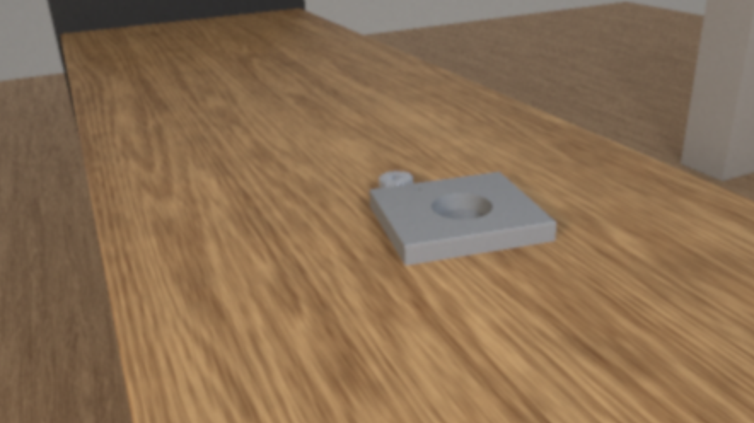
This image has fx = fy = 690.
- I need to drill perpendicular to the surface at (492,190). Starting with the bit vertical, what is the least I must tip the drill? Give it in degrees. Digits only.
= 1
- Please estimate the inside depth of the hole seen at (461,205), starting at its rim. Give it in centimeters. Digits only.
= 1.5
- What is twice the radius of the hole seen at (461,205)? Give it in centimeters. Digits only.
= 5.0
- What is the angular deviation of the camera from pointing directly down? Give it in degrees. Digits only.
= 64
